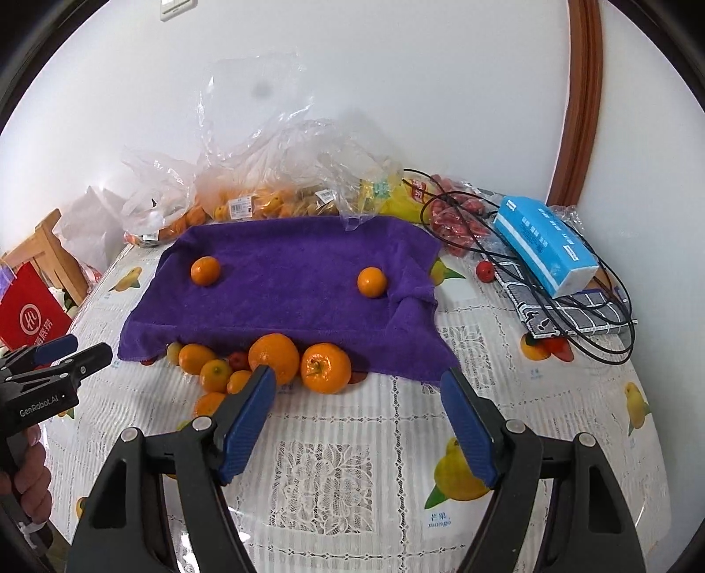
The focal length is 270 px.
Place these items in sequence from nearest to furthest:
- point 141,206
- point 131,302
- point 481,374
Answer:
point 481,374 → point 131,302 → point 141,206

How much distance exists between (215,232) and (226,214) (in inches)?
3.20

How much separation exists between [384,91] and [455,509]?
0.574 m

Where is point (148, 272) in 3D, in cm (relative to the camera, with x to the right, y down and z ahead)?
(-35.8, -4.7, 36.1)

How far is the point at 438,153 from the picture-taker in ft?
1.495

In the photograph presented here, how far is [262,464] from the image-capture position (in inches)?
7.11

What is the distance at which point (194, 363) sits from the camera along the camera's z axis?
22.2cm

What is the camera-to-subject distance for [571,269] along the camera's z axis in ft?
0.806

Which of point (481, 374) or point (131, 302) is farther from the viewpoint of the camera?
point (131, 302)

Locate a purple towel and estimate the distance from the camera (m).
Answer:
(287, 303), 0.301 m

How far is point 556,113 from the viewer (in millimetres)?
347

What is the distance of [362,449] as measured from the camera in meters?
0.194

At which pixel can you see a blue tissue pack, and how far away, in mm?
(547, 242), 276 mm

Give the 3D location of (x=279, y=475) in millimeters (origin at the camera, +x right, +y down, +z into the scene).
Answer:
(-62, 139, 175)

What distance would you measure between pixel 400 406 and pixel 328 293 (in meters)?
0.152

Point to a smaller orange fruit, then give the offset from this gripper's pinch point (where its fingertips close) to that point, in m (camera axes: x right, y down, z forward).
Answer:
(371, 281), offset (0.013, -0.055, 0.160)

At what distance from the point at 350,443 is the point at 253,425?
5.44 inches

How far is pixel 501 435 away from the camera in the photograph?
68mm

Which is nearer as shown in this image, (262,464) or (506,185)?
(262,464)

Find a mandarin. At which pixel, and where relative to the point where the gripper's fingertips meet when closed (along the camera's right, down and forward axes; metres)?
(205, 270), offset (-0.197, -0.073, 0.179)

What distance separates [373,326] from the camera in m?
0.276
